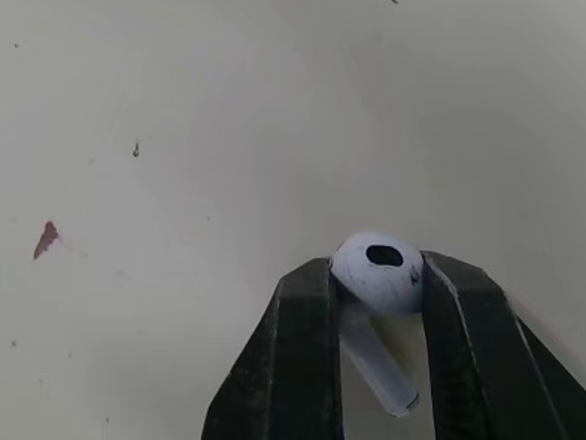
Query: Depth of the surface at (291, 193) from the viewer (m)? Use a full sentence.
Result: In camera coordinates, the surface at (291, 193) has a depth of 0.109 m.
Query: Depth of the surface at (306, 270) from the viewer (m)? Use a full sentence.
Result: In camera coordinates, the surface at (306, 270) has a depth of 0.088 m.
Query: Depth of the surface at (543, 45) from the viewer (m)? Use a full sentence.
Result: In camera coordinates, the surface at (543, 45) has a depth of 0.107 m.
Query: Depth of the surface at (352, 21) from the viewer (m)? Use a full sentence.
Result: In camera coordinates, the surface at (352, 21) has a depth of 0.112 m.
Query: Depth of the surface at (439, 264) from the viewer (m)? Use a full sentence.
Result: In camera coordinates, the surface at (439, 264) has a depth of 0.089 m.
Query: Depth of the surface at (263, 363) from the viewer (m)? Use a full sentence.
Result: In camera coordinates, the surface at (263, 363) has a depth of 0.071 m.
